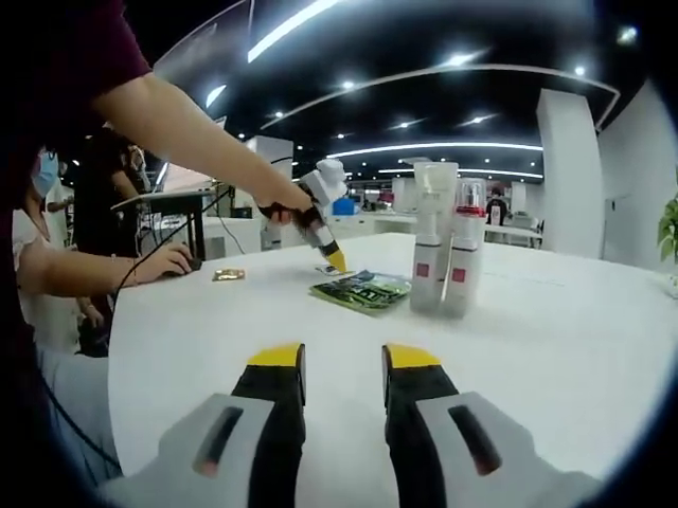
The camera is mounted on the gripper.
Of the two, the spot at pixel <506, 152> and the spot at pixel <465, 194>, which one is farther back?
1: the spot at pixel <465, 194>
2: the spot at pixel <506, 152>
2: the spot at pixel <506, 152>
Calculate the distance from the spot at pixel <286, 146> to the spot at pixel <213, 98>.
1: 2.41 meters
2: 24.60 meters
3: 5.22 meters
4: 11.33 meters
1: 2.41 meters
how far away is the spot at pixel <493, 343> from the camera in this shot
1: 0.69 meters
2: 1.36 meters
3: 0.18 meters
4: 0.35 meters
3: 0.18 meters
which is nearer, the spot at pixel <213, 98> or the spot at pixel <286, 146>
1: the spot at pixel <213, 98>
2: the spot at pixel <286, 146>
1: the spot at pixel <213, 98>
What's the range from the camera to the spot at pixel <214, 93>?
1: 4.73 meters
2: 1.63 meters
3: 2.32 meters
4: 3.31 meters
3: 2.32 meters
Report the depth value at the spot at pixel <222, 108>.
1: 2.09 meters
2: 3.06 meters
2: 3.06 meters
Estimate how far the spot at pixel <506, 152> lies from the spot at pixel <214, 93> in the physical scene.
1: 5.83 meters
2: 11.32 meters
1: 5.83 meters
